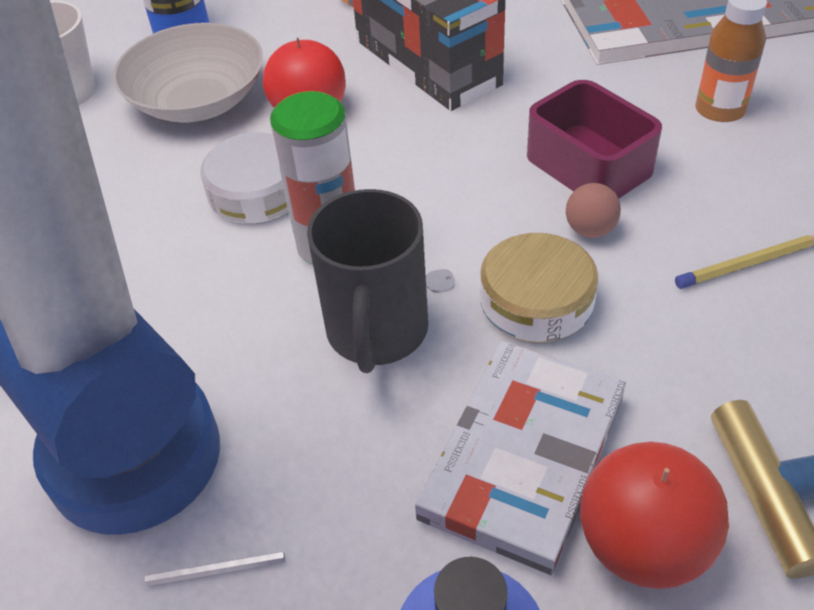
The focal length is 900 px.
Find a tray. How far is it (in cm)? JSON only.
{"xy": [597, 130], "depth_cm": 79.5}
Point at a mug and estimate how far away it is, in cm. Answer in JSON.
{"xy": [374, 289], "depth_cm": 58.4}
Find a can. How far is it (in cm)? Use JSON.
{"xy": [538, 286], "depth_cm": 63.9}
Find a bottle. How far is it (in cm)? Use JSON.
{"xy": [732, 62], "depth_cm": 75.8}
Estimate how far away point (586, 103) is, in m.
0.788
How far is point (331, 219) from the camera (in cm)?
62.4
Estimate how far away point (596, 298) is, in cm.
67.5
